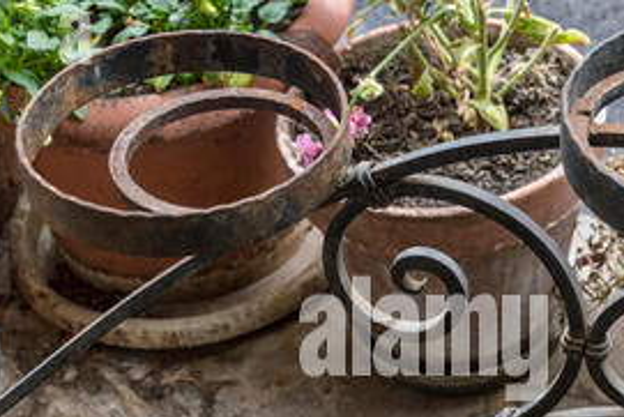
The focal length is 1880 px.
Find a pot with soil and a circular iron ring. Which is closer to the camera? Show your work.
Pot with soil: pixel (491, 173), depth ≈ 163.9 cm
Circular iron ring: pixel (185, 222), depth ≈ 109.6 cm
Compare the depths: 109.6 < 163.9
Answer: circular iron ring
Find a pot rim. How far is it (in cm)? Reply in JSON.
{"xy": [445, 208], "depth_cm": 155.6}
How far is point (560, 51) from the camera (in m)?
1.721
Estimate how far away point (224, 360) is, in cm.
174.9
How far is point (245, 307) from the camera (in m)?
1.749
